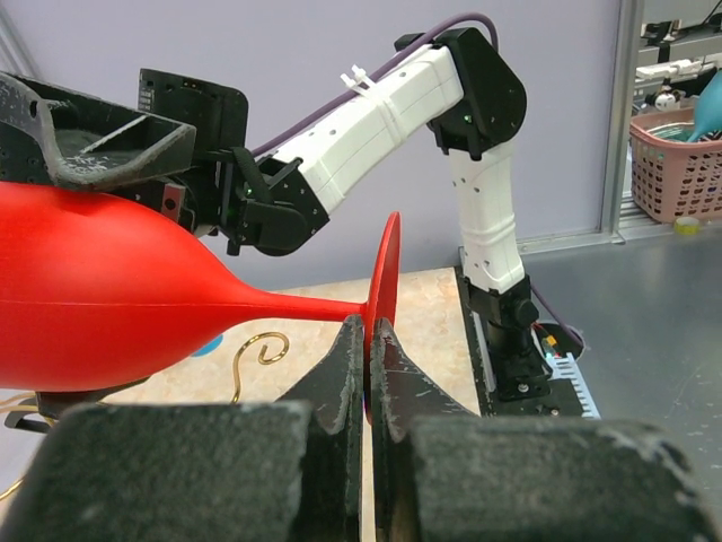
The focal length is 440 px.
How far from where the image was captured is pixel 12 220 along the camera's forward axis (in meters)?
0.150

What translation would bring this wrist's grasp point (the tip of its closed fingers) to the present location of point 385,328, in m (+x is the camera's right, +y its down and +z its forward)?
(0.005, -0.002, -0.018)

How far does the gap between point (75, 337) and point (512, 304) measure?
50.7 cm

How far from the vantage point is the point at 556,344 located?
659 millimetres

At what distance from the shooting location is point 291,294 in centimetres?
94.7

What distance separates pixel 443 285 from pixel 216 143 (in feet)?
1.995

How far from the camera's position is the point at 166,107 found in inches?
11.28

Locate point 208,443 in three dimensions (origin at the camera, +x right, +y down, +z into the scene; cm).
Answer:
(-1.2, 1.3, 3.3)

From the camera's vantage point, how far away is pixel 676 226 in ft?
2.727

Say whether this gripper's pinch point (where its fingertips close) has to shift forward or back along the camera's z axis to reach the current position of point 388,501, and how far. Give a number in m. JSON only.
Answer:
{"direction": "back", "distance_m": 0.088}

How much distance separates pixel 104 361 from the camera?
0.149 metres

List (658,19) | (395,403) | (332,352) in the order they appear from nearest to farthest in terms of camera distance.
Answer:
(395,403), (332,352), (658,19)

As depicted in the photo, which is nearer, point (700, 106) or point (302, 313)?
point (302, 313)

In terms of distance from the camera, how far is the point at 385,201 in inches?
34.81

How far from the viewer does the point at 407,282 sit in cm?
88.1

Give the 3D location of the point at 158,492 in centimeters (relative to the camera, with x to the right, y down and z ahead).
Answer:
(-1.5, 1.6, 3.1)

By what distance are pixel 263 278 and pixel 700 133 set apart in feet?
2.951

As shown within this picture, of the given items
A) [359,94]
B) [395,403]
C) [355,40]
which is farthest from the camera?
[355,40]

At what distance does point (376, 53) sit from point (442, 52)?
39.7 centimetres

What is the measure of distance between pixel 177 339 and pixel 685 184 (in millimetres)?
921

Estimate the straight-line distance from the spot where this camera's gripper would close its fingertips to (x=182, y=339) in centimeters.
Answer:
6.7

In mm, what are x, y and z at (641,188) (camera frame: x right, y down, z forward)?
(559, -170, 889)

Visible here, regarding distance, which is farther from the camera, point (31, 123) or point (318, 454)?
point (31, 123)

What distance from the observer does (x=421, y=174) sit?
84.9cm

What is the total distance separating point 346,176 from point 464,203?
18.6 centimetres

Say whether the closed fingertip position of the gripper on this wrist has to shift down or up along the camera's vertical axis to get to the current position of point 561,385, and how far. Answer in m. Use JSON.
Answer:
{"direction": "down", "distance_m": 0.136}
